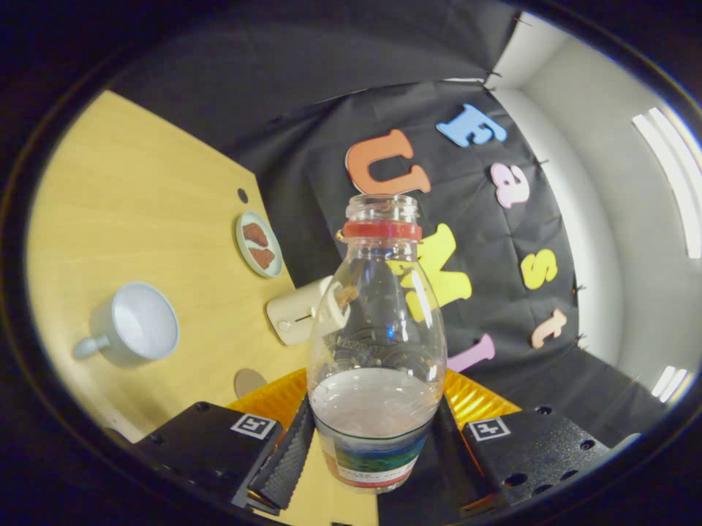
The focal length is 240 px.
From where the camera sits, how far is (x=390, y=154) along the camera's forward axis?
85.5 cm

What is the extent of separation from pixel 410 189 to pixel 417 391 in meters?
0.900

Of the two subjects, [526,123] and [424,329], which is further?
[526,123]

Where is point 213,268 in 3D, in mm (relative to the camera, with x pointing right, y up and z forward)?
(-276, -10, 423)

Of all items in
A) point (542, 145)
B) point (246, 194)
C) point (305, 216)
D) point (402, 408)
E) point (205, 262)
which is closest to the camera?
point (402, 408)

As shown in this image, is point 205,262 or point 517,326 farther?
point 517,326

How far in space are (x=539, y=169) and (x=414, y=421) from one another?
56.28 inches

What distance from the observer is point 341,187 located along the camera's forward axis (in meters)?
0.849

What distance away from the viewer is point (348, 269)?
96mm

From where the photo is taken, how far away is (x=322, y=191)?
2.761 ft

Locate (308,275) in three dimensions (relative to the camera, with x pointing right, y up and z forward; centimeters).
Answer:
(-15.2, -4.9, 85.4)

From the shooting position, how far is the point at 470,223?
886mm

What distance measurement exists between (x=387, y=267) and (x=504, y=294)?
1.075m

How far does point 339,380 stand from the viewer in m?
0.082

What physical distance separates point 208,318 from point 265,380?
0.172 m

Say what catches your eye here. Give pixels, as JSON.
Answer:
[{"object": "clear uncapped plastic bottle", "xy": [378, 343]}]

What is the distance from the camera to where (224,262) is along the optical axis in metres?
0.472

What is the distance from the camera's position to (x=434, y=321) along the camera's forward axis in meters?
0.088
